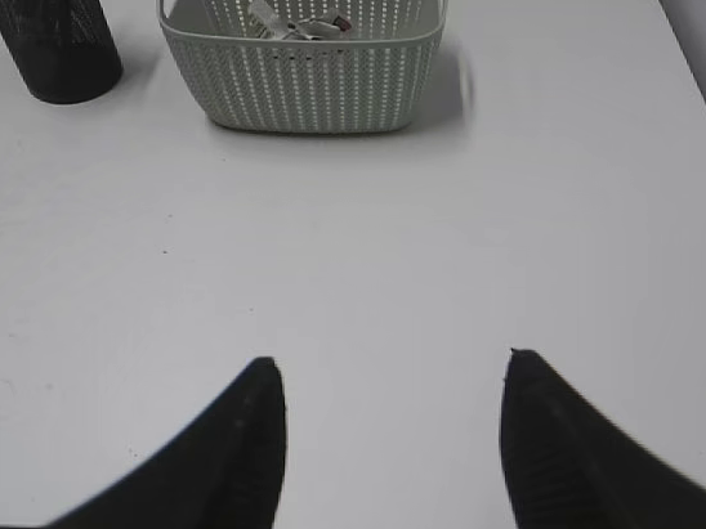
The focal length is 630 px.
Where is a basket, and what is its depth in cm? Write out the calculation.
Location: (312, 71)
Endpoints: (175, 61), (433, 61)
Apparent size = 433 - 175 = 258 px
True size ≈ 18.4 cm
Depth = focal length * true size / apparent size = 630 * 18.4 / 258 = 44.9 cm
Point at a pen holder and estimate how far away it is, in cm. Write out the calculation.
Location: (53, 40)
Endpoints: (11, 54), (106, 19)
Apparent size = sqrt((106 - 11)^2 + (54 - 19)^2) = 101 px
True size ≈ 7.6 cm
Depth = focal length * true size / apparent size = 630 * 7.6 / 101 = 47.4 cm
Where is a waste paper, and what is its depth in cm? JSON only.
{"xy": [316, 28], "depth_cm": 54.7}
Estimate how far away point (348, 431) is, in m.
0.35
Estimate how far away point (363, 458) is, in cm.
34.1
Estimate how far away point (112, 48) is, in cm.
52.3
